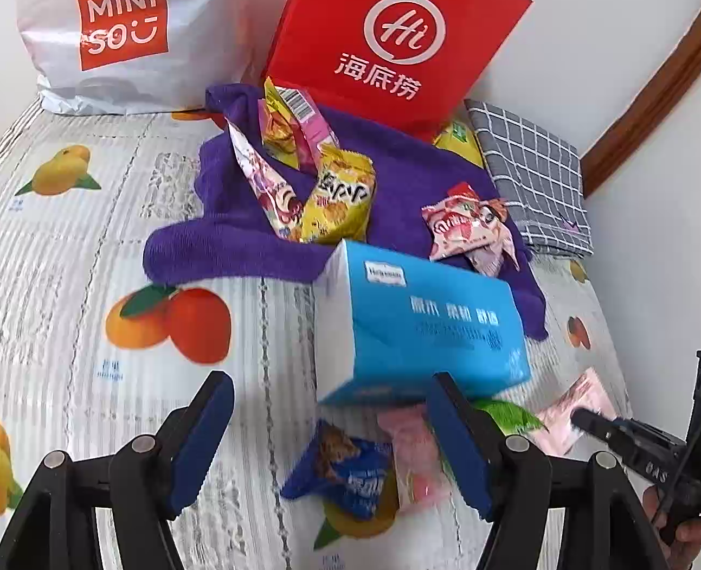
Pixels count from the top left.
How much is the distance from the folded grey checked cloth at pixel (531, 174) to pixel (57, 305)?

61.6 centimetres.

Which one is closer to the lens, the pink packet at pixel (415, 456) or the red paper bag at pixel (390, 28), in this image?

The pink packet.

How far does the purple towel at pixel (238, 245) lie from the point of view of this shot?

19.8 centimetres.

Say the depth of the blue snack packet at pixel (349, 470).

16.9 centimetres.

